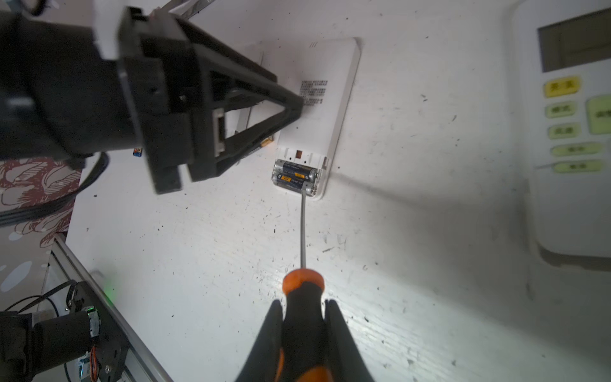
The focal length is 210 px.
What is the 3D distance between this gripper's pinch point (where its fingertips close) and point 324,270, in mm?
86

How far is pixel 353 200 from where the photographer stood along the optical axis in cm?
17.2

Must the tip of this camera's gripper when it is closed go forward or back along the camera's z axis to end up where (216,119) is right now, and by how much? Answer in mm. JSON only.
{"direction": "forward", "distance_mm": 20}

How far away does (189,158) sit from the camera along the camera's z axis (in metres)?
0.11

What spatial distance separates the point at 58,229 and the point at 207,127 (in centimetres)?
69.2

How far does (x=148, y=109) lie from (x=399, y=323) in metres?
0.18

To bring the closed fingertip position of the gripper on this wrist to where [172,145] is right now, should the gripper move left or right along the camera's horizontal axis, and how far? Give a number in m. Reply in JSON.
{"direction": "left", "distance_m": 0.062}

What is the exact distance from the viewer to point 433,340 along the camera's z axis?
0.14m

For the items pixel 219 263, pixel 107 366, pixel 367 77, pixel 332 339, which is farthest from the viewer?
pixel 107 366

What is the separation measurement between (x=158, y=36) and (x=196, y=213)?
20.3 cm

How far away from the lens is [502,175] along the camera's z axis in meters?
0.13

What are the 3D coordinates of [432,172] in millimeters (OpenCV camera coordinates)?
(87, -10, 146)

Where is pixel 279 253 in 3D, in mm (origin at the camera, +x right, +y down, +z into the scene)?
(-24, 58, 200)

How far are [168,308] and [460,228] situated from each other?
327mm

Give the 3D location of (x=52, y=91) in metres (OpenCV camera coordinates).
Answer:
(-0.106, -0.038, 0.090)

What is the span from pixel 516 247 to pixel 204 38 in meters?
0.23

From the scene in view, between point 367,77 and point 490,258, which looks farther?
point 367,77

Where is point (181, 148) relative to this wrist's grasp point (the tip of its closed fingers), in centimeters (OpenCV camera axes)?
(-6.0, -6.9, 1.1)

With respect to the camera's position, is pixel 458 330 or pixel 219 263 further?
pixel 219 263

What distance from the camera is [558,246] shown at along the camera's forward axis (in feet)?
0.34

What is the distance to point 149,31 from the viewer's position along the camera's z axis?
0.10 metres

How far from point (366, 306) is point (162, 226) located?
0.938ft

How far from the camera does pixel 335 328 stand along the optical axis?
0.244 ft

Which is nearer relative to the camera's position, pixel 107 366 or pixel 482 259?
pixel 482 259

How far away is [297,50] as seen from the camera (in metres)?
0.21

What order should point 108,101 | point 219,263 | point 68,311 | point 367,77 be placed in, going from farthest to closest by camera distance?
1. point 68,311
2. point 219,263
3. point 367,77
4. point 108,101

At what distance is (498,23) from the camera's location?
137 mm
